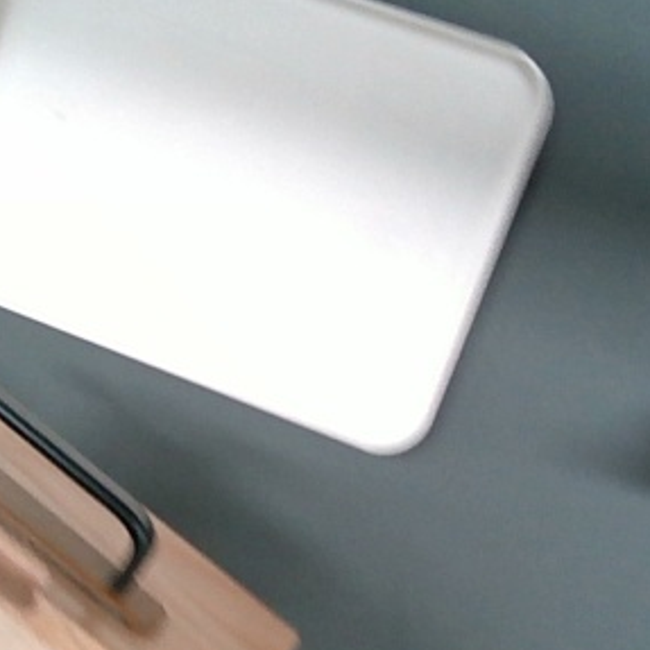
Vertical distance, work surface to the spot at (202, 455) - 0.0 inches
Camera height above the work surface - 23.4 inches
